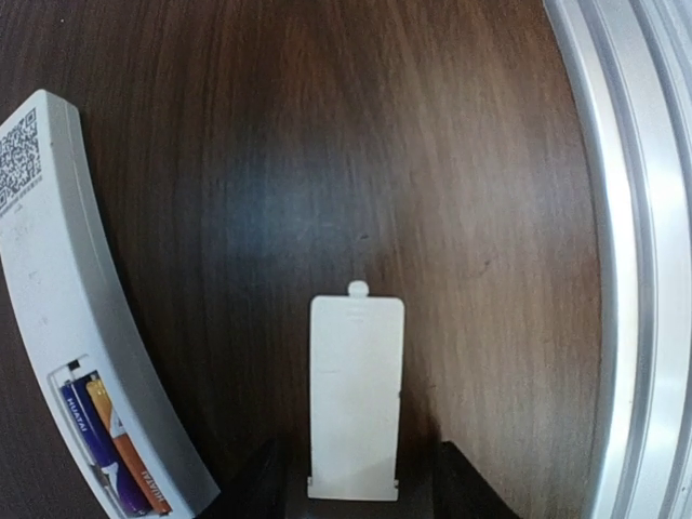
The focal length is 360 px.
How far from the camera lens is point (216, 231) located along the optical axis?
0.097 m

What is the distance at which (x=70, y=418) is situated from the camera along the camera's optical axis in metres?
0.078

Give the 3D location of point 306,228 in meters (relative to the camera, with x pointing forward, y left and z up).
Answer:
(0.096, 0.013, 0.011)

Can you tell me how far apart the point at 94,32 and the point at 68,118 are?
4.6 cm

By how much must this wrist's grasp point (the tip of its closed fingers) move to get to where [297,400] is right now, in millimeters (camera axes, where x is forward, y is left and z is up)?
(3, 17, 17)

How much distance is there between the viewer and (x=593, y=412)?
0.308 feet

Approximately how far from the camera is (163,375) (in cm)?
9.7

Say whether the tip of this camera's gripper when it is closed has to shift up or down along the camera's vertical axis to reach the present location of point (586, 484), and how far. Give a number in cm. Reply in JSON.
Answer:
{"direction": "down", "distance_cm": 2.2}

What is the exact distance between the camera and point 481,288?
0.311 ft

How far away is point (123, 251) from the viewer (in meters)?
0.098

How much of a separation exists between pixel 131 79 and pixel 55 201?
0.051 m

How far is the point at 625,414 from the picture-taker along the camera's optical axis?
0.093 metres

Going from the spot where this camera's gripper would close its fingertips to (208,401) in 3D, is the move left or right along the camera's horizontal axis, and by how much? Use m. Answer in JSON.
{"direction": "left", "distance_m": 0.045}

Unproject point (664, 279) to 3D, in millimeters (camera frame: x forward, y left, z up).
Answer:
(92, -104, -3)

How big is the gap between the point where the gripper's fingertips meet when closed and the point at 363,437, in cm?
0.7

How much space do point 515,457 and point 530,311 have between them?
0.046 meters

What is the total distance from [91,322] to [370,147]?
3.49 inches

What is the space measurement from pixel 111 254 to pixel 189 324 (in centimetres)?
3.6

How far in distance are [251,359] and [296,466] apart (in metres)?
0.035

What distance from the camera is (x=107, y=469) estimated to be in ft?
0.257

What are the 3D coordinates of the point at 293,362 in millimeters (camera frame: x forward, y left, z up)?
(96, 17, -25)

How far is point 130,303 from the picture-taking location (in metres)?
0.098
